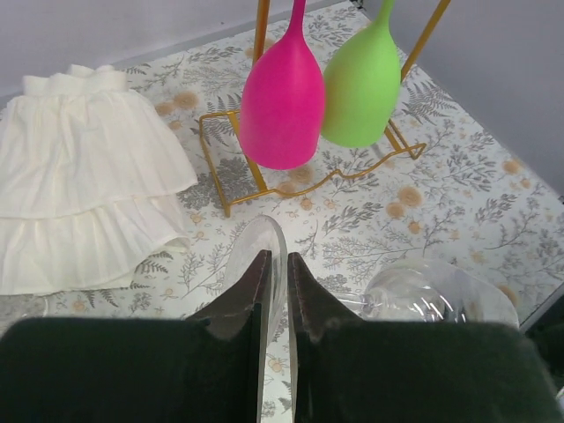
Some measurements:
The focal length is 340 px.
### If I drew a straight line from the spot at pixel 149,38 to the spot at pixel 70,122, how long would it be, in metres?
0.252

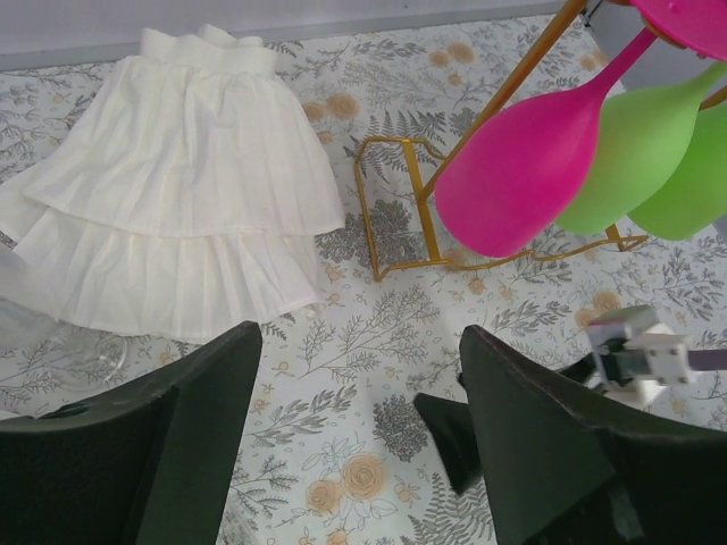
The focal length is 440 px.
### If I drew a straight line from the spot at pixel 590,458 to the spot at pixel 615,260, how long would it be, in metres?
0.583

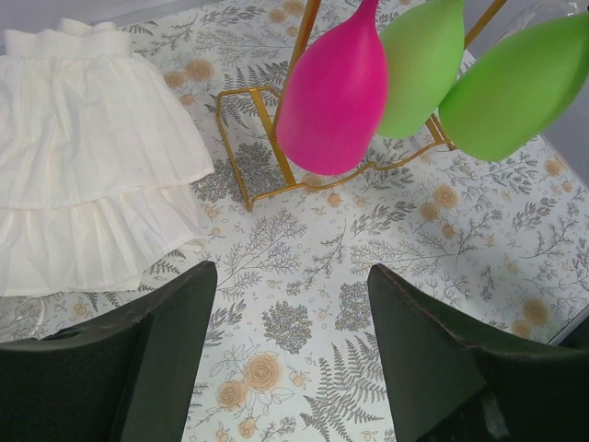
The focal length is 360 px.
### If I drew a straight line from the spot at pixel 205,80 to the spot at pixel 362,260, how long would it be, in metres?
0.343

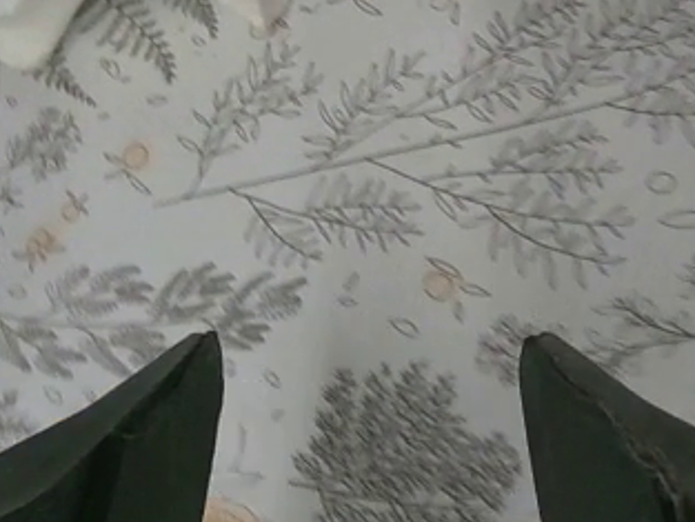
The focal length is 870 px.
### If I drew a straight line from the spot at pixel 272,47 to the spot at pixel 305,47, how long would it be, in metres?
0.011

